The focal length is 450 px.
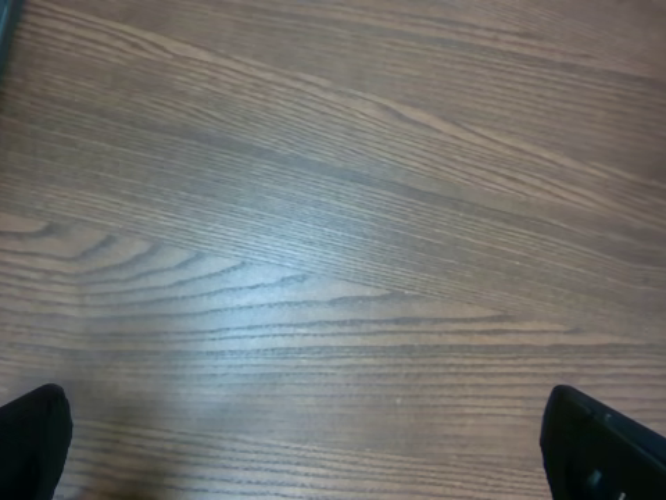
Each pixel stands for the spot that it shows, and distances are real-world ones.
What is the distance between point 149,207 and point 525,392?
13.03 inches

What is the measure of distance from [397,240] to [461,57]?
192mm

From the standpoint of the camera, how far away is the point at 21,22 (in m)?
0.306

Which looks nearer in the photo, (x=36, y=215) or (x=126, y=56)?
(x=36, y=215)

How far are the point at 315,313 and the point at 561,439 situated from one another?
25.7 centimetres

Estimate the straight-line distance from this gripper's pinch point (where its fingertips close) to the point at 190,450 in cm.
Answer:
23.7

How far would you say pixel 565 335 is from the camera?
15.90 inches

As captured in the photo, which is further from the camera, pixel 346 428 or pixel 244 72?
pixel 244 72

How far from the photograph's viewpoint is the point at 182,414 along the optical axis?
29.4 centimetres

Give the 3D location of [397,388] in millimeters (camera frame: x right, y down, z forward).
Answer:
(48, 105, 346)

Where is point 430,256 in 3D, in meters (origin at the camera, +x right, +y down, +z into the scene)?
(0.079, 0.005, 0.376)

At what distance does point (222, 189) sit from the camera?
0.331 m

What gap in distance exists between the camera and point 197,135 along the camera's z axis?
13.09 inches

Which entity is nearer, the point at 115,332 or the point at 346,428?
the point at 115,332

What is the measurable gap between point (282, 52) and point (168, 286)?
0.693 ft

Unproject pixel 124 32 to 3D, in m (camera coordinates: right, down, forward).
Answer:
(-0.159, -0.165, 0.329)

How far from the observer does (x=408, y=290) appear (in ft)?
1.195

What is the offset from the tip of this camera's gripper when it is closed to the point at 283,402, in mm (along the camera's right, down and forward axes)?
(-27, 74, 223)

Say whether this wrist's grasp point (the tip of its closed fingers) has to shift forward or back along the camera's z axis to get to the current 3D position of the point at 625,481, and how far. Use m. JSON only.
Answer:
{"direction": "back", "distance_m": 0.025}

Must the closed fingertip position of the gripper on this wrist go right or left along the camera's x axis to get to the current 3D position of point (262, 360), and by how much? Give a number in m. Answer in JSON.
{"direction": "left", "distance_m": 0.042}

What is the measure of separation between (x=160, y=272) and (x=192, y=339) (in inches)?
2.02

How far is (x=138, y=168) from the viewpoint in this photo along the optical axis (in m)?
0.314

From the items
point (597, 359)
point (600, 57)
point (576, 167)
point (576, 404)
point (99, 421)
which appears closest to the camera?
point (576, 404)

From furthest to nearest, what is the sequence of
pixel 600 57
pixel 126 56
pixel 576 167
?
pixel 600 57
pixel 576 167
pixel 126 56

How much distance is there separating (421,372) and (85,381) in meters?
0.241

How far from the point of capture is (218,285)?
1.040 ft

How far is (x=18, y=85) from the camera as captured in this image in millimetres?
298
